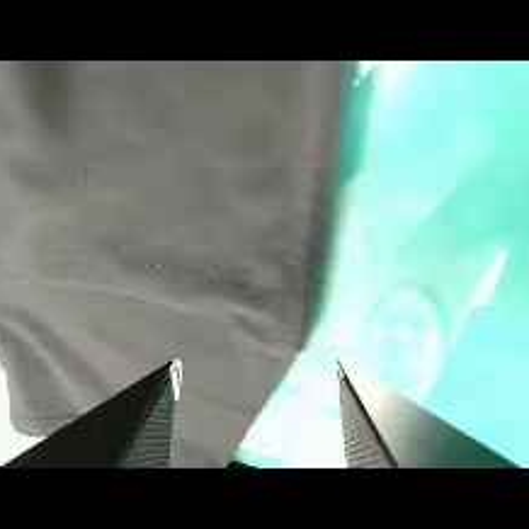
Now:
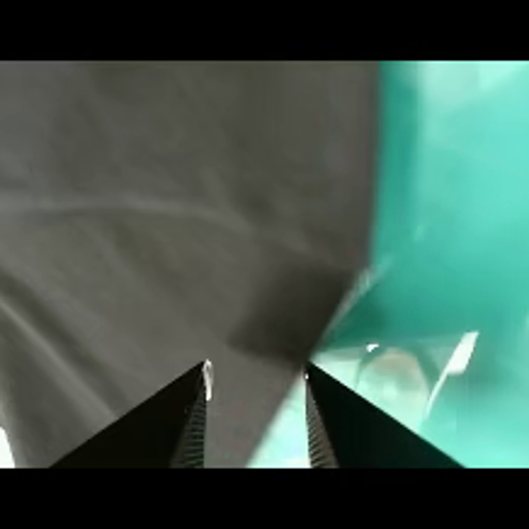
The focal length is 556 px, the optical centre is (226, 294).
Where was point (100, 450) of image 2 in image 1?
on the gripper
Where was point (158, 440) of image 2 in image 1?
on the gripper
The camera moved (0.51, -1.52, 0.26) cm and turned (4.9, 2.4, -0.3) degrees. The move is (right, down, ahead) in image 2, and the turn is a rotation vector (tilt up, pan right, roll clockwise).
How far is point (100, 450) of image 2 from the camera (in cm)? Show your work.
Same point in image 1: it moves with the camera, so can't triangulate
Depth ≈ 10.8 cm
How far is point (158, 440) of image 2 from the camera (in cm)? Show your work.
Same point in image 1: it moves with the camera, so can't triangulate
Depth ≈ 11.3 cm
